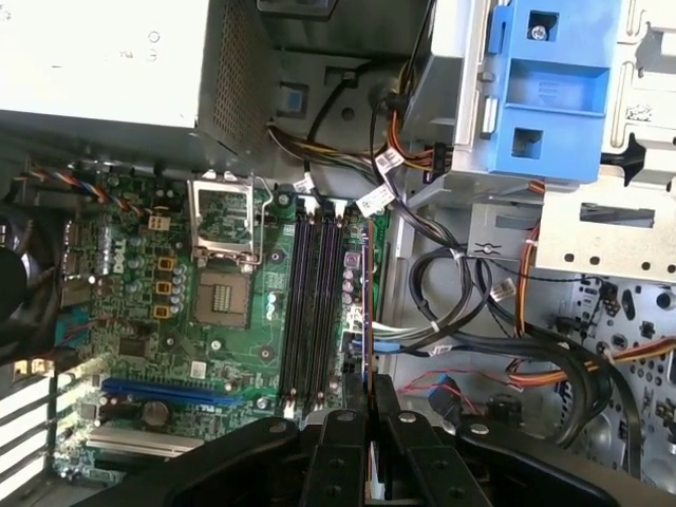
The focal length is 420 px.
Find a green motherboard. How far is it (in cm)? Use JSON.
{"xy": [176, 319], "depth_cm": 32.0}
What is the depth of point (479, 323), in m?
0.324
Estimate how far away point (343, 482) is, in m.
0.080
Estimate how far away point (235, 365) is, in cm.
32.1
